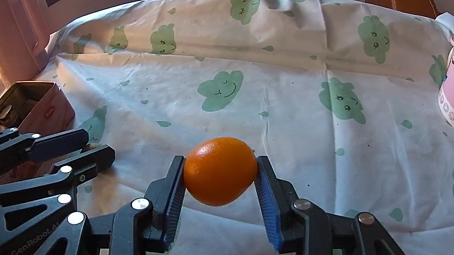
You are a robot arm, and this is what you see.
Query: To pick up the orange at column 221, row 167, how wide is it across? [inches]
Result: 1.5 in.
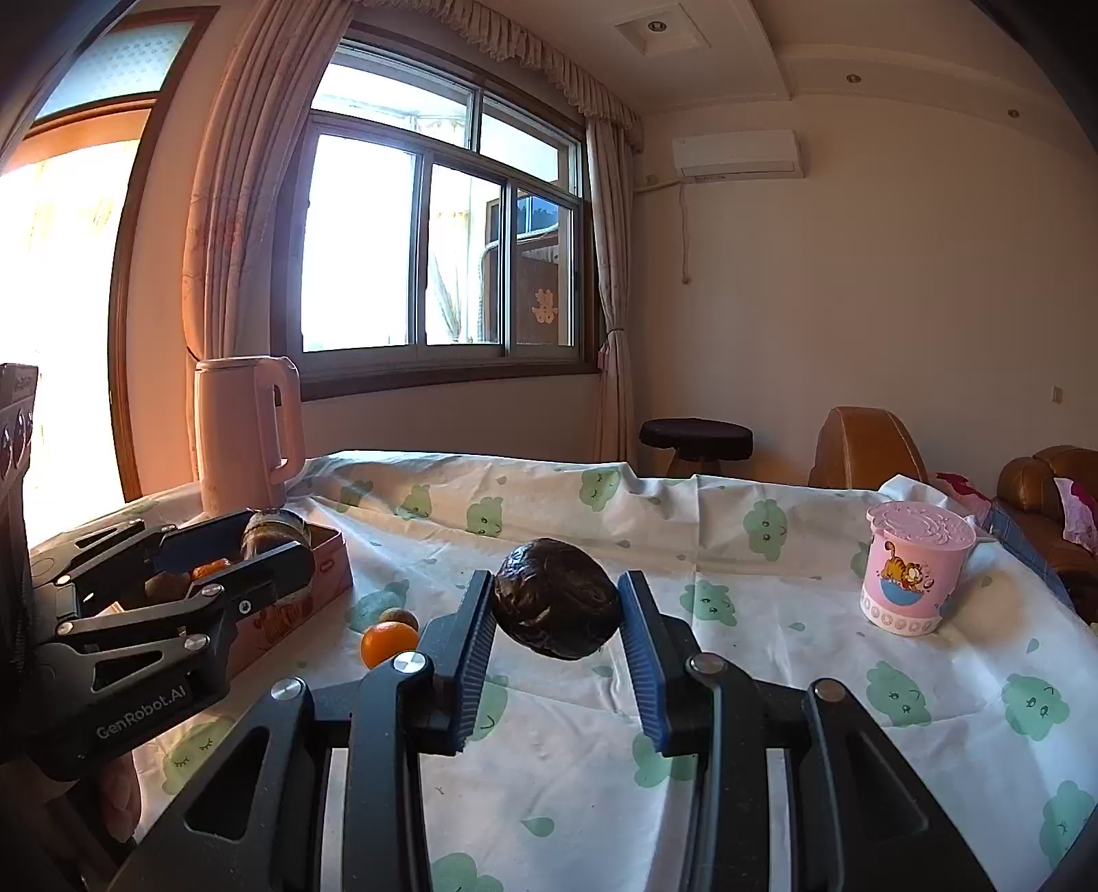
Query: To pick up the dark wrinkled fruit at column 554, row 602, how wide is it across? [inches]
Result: 1.4 in.
